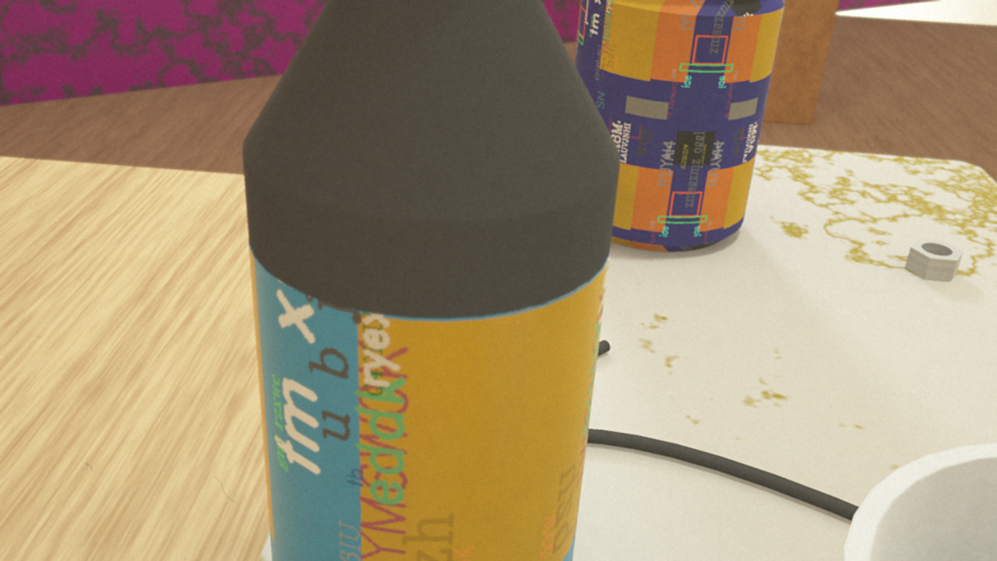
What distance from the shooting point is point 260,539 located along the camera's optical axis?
0.26 meters

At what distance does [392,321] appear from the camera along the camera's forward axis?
0.16 metres

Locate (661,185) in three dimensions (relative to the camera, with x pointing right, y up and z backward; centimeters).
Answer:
(6.8, 3.9, -40.1)

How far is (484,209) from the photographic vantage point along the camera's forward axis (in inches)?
5.91

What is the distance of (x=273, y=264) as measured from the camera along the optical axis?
16.5cm

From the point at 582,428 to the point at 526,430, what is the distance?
0.069 ft

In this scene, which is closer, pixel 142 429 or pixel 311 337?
pixel 311 337

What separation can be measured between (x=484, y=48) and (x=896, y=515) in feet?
0.30

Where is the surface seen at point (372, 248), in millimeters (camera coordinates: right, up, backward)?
(-20, 5, -151)

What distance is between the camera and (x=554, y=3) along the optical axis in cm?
372.4

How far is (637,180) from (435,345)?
258 millimetres

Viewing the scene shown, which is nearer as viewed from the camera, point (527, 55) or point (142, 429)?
point (527, 55)

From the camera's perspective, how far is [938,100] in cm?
340.8

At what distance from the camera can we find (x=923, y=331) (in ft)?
1.22

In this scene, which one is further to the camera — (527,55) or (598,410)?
(598,410)

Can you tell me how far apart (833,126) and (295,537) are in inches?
123.84

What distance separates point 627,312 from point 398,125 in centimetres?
23.5

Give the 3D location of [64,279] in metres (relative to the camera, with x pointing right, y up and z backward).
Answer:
(-0.168, 0.000, -0.374)

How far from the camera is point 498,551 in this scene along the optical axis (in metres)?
0.18

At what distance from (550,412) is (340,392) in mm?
38

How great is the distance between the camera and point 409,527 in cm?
17.7
